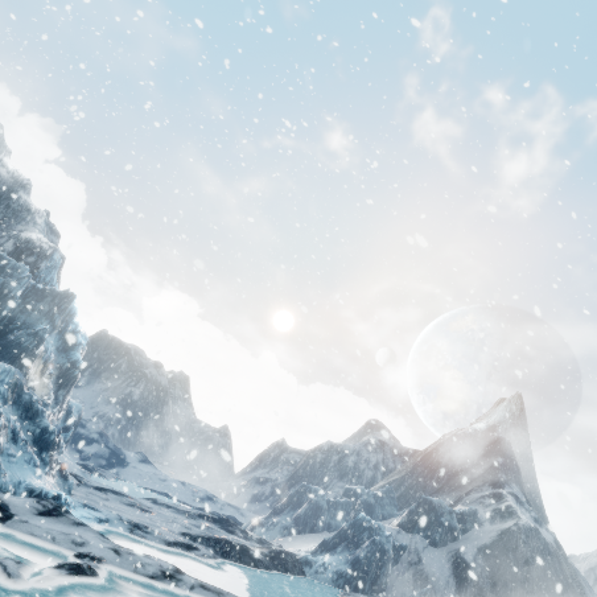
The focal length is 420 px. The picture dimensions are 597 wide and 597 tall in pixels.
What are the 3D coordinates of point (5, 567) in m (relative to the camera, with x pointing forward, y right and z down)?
(10.82, -7.09, 6.67)

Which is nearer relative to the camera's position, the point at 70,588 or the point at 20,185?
the point at 70,588

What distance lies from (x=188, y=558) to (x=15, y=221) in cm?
3926

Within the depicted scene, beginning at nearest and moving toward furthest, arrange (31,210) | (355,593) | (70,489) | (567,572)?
(70,489)
(355,593)
(567,572)
(31,210)

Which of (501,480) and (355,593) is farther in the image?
(501,480)

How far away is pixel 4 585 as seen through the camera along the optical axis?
10142 mm

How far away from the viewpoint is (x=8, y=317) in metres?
38.5

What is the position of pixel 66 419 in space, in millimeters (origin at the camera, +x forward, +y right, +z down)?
(42559, -21875, 11878)

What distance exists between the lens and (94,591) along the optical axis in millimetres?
12198

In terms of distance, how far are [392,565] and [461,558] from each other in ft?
21.6

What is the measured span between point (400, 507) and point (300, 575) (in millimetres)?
28310

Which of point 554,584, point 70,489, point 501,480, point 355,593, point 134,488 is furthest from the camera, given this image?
point 134,488

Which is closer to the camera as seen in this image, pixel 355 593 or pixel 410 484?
pixel 355 593

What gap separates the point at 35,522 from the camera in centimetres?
1571

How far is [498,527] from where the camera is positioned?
41.1 metres

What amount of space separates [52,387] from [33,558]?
3002 centimetres

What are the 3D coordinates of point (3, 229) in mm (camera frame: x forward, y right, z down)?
(44763, -28206, -6442)

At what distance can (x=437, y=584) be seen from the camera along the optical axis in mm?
33571

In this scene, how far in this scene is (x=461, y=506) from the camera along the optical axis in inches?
1828

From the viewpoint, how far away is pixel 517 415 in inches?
2575

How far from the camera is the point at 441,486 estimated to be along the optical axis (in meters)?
55.5

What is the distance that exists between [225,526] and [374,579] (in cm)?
1363

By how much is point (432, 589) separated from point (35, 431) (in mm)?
31983
